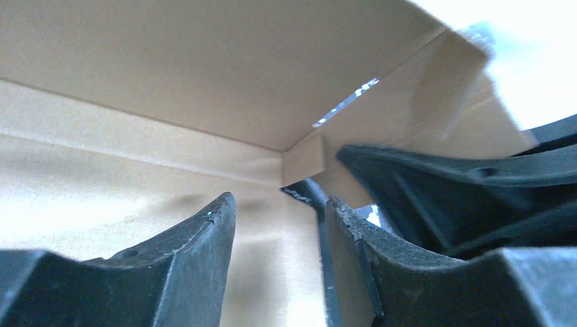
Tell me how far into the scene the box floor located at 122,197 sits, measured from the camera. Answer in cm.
14.7
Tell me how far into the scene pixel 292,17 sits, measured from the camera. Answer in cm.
12.6
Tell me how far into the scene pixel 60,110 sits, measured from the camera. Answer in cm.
15.1
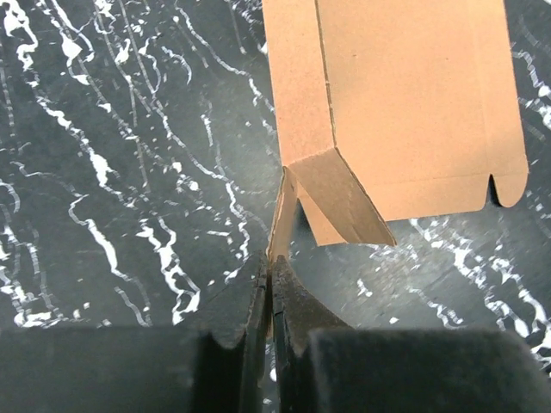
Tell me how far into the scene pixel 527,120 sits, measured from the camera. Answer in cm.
29.7
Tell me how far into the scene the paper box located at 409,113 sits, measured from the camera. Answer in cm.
29.4
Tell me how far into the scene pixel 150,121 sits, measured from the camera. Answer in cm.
32.0
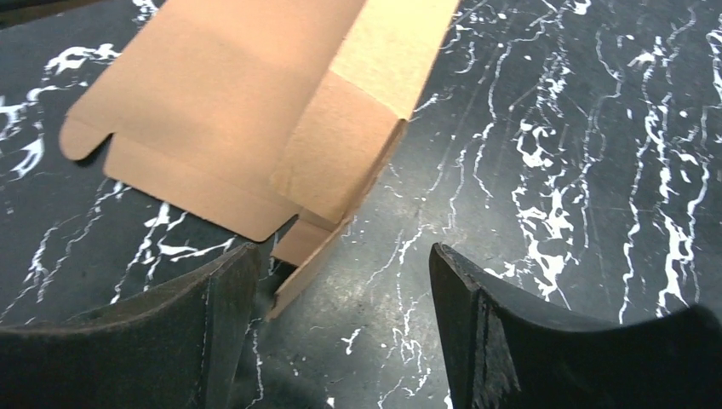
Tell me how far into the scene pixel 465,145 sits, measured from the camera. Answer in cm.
28.2
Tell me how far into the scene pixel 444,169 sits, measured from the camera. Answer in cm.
27.1
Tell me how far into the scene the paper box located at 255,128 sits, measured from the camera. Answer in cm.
25.6
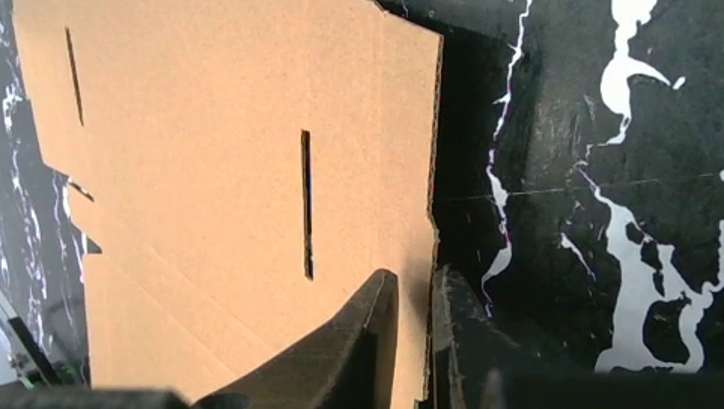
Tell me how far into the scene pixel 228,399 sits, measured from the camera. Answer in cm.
7.9
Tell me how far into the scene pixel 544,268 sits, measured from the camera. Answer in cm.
14.0
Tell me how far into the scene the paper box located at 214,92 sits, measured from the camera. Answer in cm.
23.1
